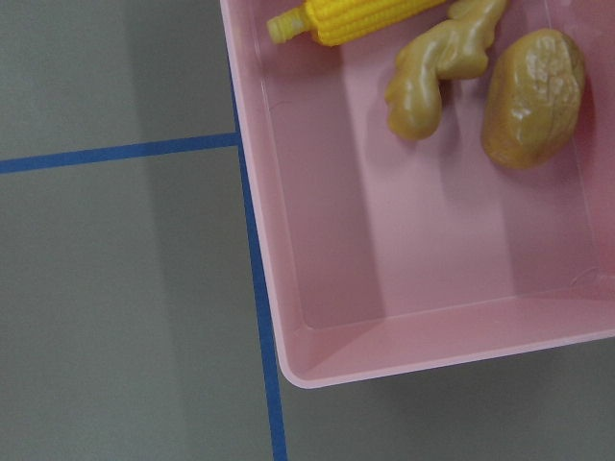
### Is the surface at [494, 350] or the surface at [420, 68] the nearer one?
surface at [494, 350]

### Distance of the surface at [103, 291] from the lens, in centimeters? Digits only.
32.9

### what's the real distance the surface at [103, 291] to the surface at [325, 413]
Give it in centimeters. Digits only.
18.5

